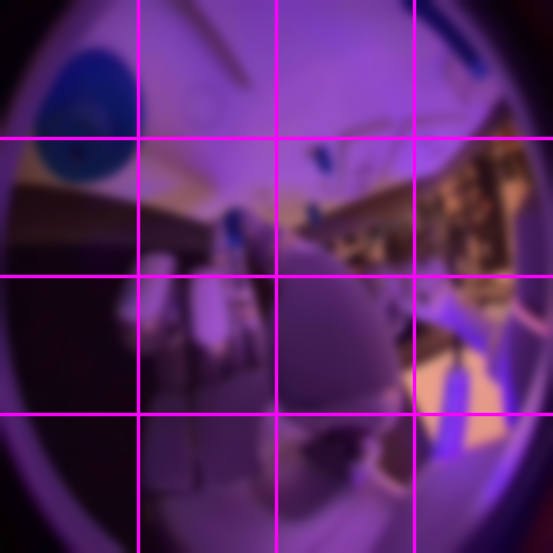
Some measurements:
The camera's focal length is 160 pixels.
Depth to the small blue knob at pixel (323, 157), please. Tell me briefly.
About 115 mm.
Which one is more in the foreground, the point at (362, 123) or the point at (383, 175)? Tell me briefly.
The point at (362, 123), by the look of it.
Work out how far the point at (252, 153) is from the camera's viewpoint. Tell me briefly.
Close to 105 mm.
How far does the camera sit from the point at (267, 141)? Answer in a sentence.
It's roughly 97 mm from the lens.
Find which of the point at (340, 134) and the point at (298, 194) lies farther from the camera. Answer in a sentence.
It's the point at (298, 194).
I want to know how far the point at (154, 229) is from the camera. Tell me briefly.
149 mm or so.
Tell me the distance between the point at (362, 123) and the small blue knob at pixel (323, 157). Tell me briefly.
approx 43 mm
